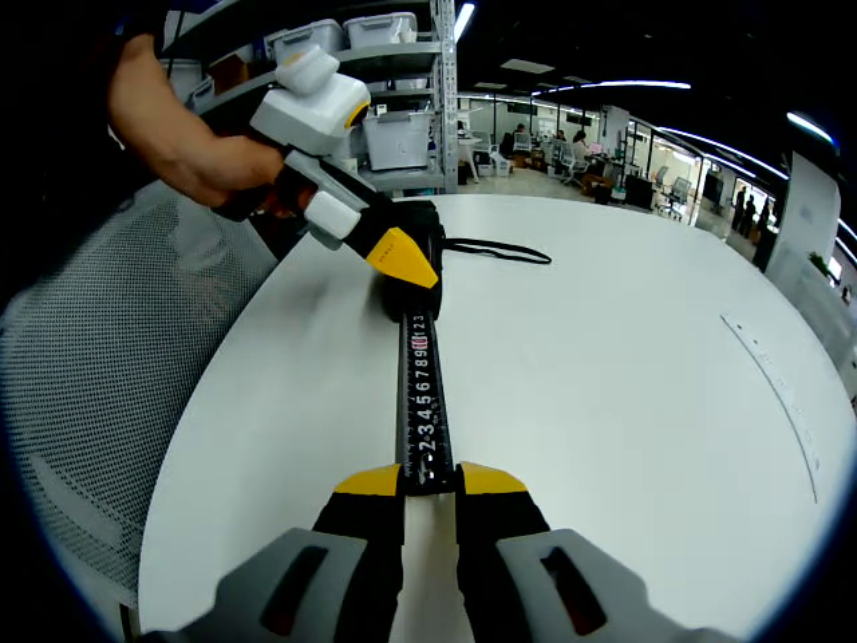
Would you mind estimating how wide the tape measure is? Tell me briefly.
About 0.024 m, judging by the image.
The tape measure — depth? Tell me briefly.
0.133 m or so.
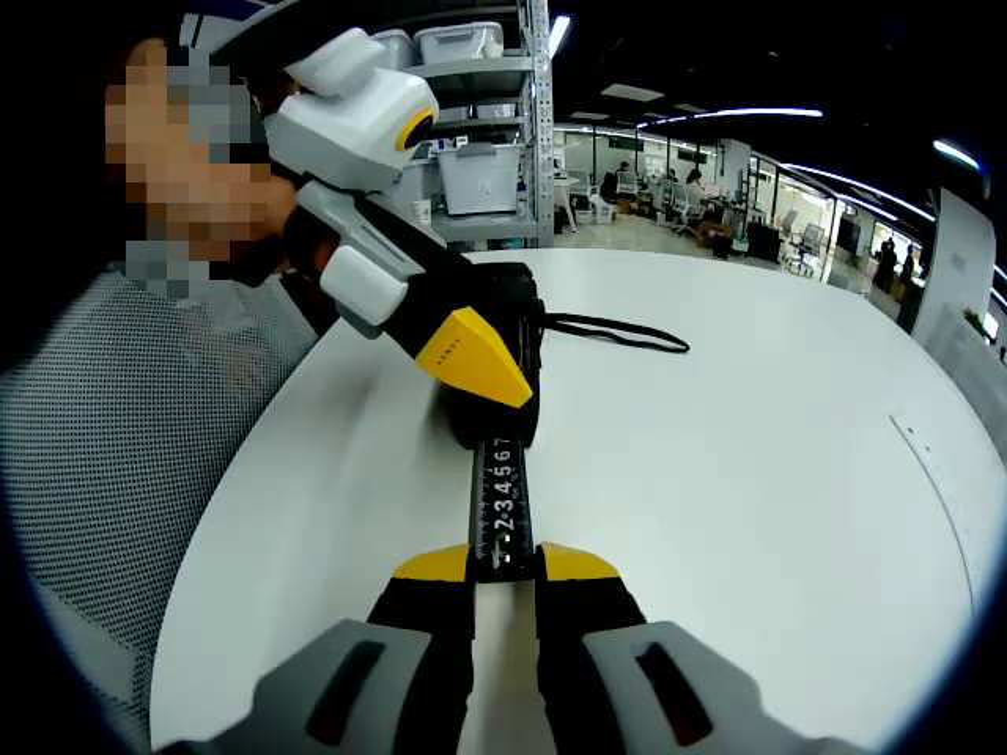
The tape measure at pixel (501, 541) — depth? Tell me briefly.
0.118 m or so.
